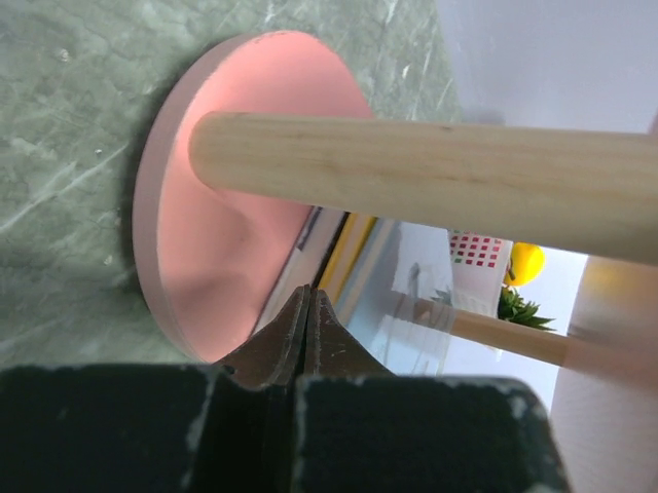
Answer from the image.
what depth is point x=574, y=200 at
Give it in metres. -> Approximately 0.087 metres
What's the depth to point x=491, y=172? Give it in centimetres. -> Approximately 9.5 centimetres
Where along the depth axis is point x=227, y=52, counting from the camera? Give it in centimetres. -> Approximately 15.5 centimetres
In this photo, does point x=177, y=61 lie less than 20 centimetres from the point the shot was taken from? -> Yep
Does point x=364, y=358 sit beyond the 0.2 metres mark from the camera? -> Nope
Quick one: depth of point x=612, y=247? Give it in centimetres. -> Approximately 8.9 centimetres
